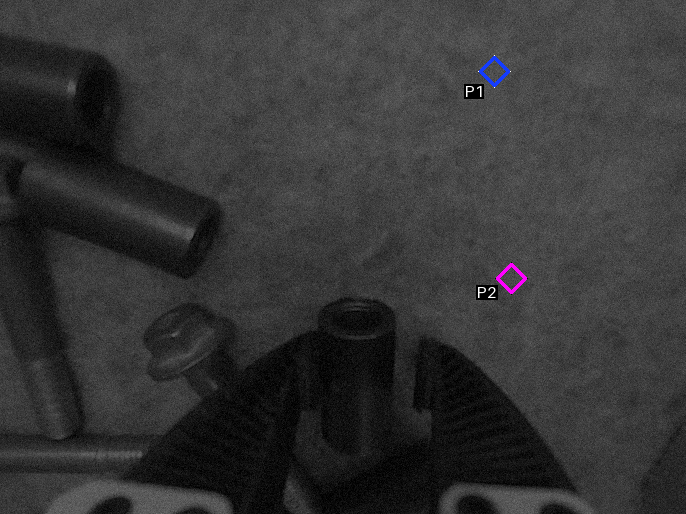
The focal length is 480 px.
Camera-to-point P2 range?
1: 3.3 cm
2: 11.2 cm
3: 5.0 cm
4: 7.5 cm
2
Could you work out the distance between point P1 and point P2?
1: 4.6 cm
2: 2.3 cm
1
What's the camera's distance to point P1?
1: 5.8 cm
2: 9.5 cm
2
